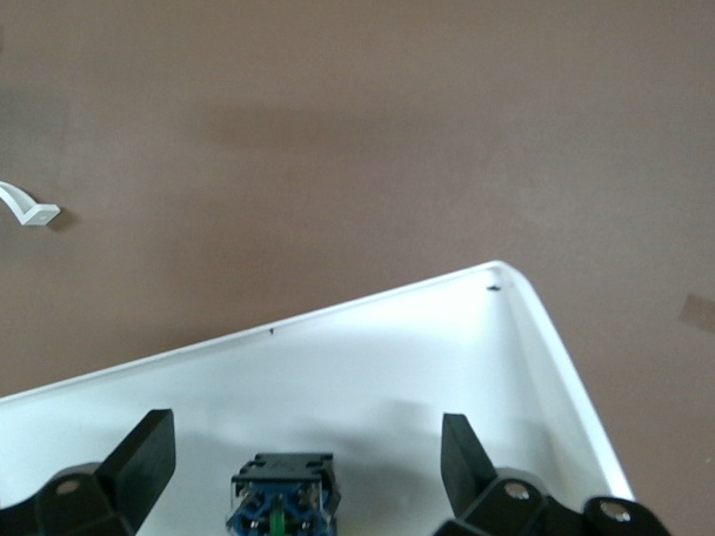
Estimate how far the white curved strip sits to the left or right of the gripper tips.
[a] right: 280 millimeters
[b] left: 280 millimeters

b

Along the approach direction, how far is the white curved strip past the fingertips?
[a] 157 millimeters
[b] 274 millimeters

b

